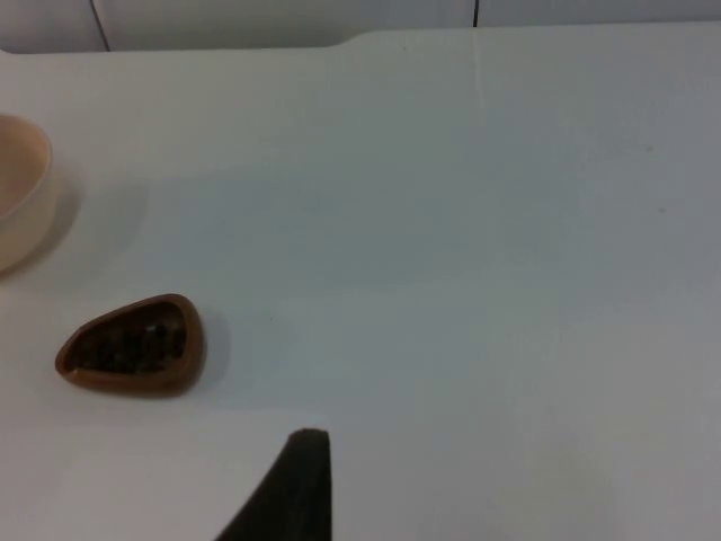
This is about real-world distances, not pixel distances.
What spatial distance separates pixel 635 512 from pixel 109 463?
0.309 metres

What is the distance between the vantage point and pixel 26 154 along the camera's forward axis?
21.92 inches

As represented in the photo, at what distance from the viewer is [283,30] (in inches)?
28.97

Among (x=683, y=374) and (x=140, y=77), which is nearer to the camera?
(x=683, y=374)

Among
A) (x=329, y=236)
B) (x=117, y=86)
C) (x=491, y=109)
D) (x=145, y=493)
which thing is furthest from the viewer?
(x=117, y=86)

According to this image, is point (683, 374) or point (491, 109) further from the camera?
point (491, 109)

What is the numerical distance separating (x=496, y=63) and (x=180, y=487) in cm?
49.7

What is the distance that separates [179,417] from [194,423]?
0.011 metres

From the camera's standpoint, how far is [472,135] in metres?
0.610

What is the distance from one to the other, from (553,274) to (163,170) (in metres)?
0.340

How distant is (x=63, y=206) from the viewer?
57.6cm

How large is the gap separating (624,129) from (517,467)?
0.345 m

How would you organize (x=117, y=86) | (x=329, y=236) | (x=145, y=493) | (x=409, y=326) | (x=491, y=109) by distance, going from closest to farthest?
(x=145, y=493)
(x=409, y=326)
(x=329, y=236)
(x=491, y=109)
(x=117, y=86)

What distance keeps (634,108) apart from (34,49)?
0.627 metres

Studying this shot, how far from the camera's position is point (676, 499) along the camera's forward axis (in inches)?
15.34

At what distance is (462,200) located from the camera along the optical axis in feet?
1.829

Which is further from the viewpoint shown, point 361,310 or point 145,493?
point 361,310

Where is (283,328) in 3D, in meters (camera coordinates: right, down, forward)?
(-0.053, 0.027, 0.482)

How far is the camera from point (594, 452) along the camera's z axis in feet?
1.346

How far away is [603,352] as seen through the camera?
1.495 feet

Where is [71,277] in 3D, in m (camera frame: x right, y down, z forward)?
(-0.218, -0.009, 0.524)

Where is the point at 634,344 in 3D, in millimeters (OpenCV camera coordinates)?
(183, 36, 458)

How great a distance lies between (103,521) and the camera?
40.0 cm
